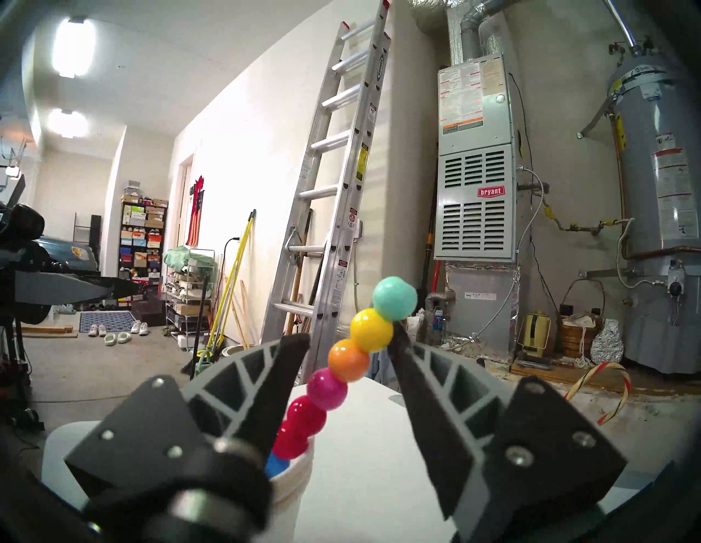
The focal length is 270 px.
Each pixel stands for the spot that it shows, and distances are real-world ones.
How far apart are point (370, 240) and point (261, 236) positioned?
45.88 inches

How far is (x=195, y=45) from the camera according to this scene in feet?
7.729

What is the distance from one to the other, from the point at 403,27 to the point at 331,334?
202.8cm

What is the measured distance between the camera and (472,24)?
121.0cm

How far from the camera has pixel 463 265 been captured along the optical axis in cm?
131.3

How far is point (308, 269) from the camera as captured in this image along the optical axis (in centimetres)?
183.5

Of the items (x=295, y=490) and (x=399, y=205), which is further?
(x=399, y=205)

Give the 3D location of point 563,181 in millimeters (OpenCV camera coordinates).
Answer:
(1360, -524, 1479)

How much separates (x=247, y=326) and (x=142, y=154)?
438.7 centimetres

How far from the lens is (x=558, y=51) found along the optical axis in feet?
4.753

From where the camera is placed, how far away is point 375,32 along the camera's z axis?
139.9 cm

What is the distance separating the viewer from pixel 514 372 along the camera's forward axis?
1.006m

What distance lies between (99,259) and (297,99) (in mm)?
5689

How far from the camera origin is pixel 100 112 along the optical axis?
3489 millimetres

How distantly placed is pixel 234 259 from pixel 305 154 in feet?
4.653

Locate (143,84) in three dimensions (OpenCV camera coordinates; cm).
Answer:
(-272.4, -242.5, 293.2)

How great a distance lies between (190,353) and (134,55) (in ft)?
11.254

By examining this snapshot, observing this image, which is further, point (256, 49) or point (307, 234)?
point (256, 49)

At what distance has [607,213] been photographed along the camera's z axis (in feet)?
4.248

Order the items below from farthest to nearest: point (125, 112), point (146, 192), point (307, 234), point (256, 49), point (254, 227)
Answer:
point (146, 192) → point (125, 112) → point (256, 49) → point (254, 227) → point (307, 234)

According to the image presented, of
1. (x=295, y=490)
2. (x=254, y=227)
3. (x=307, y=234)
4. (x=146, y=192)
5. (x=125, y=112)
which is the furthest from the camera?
(x=146, y=192)

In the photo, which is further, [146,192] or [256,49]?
[146,192]

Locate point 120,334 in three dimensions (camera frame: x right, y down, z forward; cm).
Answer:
(-261.4, 80.4, 271.6)
